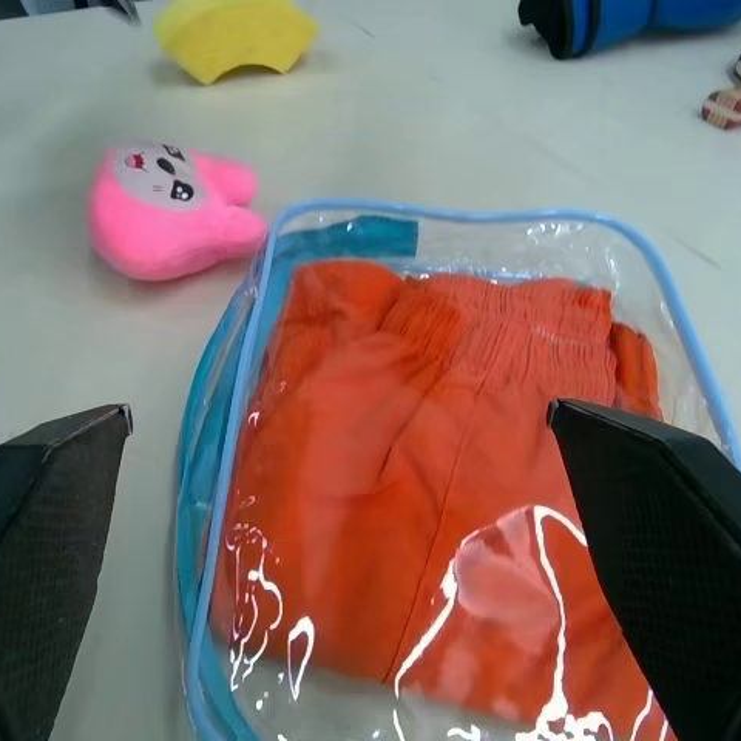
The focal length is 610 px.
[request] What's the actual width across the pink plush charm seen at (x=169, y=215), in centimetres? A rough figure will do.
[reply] 8 centimetres.
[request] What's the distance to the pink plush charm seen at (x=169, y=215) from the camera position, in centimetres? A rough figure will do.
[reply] 29 centimetres.
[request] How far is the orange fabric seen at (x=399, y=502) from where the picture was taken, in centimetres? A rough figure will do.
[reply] 21 centimetres.
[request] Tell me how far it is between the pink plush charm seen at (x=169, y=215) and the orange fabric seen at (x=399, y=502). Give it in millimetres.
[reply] 176 millimetres.
